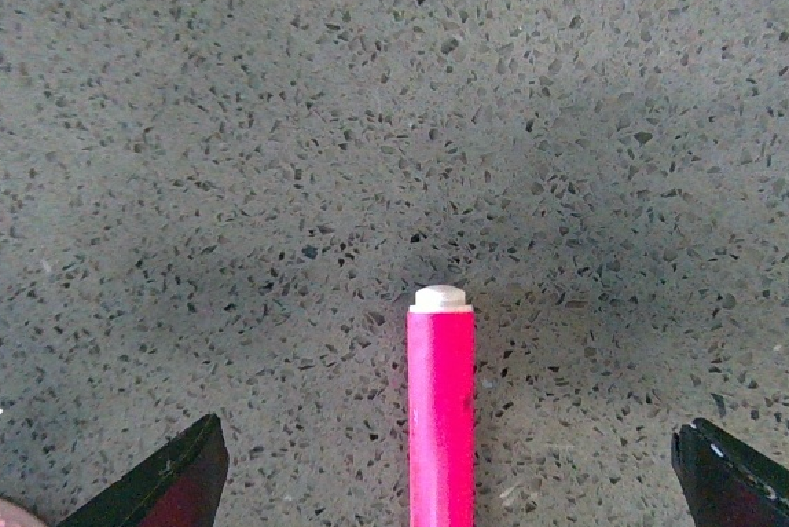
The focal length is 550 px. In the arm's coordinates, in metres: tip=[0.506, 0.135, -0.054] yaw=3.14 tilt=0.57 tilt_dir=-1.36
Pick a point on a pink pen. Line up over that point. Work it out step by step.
Pink pen: at (439, 318)
Spot straight below the gripper: (445, 414)
Gap right in the image: about -0.002 m
Gap up in the image: about 0.022 m
Image right, in the arm's axes = (cos(yaw), sin(yaw)) = (cos(3.14), sin(3.14)) = (-1.000, 0.002)
Image up, in the arm's axes = (-sin(yaw), cos(yaw)) = (-0.002, -1.000)
Move = gap right * image right + gap up * image up = -0.002 * (-1.000, 0.002) + 0.022 * (-0.002, -1.000) = (0.002, -0.022) m
Target = tip + move = (0.506, 0.135) + (0.002, -0.022) = (0.508, 0.113) m
Distance to move = sqrt(0.002^2 + (-0.022)^2) = 0.022 m
Lined up before moving (within 0.02 m)? 0.022 >= 0.02, so no
